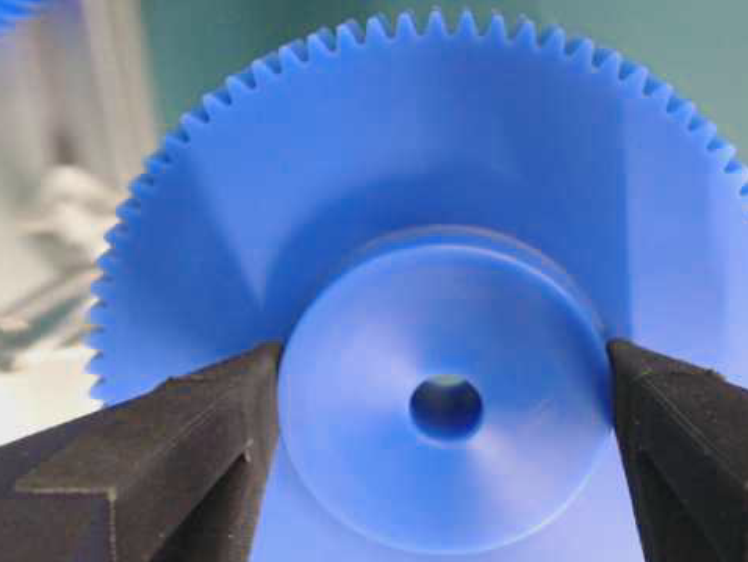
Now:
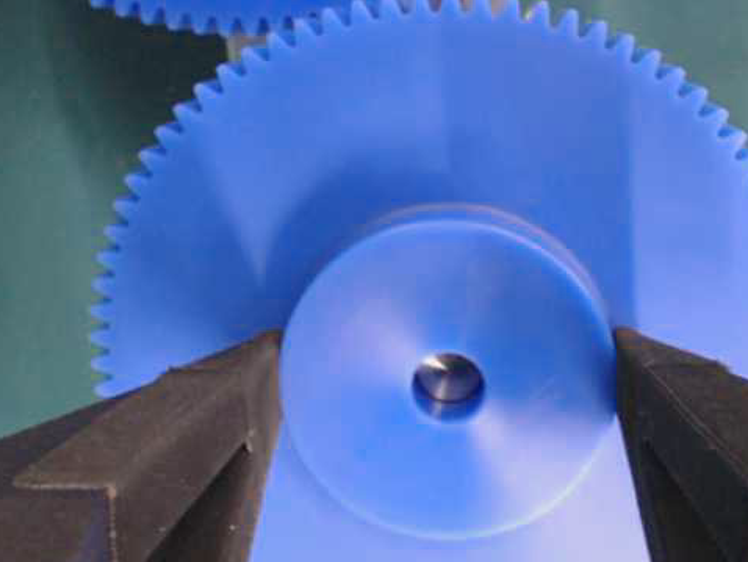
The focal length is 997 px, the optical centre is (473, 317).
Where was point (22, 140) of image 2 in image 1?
out of view
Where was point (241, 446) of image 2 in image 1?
on the gripper
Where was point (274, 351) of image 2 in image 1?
moved
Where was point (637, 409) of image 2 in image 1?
on the gripper
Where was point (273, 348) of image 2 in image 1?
moved
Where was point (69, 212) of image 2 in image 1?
out of view
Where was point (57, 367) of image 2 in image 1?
out of view
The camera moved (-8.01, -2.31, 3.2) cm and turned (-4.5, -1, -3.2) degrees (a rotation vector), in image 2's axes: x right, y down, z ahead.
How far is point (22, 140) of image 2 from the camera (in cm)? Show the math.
In image 1: out of view, so can't triangulate
Estimated depth: about 24.0 cm
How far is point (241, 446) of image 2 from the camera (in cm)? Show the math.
In image 1: it moves with the camera, so can't triangulate
Estimated depth: about 14.4 cm
